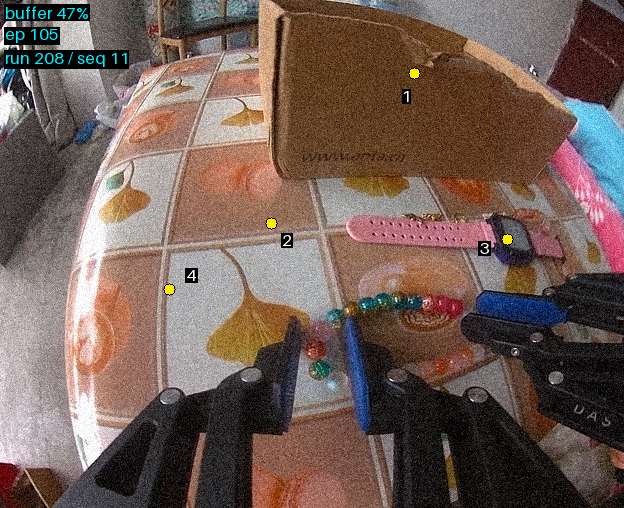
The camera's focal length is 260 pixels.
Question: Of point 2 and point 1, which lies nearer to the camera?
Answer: point 1

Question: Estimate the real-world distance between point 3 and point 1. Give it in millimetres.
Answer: 131

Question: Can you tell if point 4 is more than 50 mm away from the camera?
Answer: yes

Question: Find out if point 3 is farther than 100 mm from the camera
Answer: yes

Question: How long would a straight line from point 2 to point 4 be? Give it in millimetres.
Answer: 71

